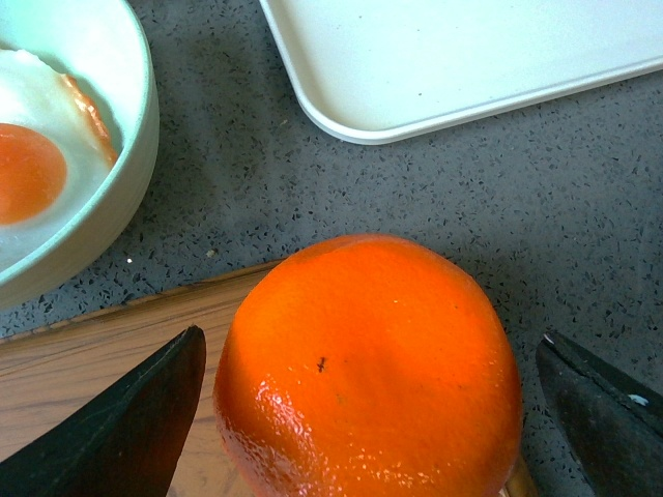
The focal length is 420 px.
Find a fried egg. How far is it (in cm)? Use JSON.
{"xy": [62, 155], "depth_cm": 14.7}
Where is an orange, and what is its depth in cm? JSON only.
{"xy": [367, 362], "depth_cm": 7.8}
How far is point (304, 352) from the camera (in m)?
0.079
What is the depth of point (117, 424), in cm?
6.7
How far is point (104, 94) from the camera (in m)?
0.161
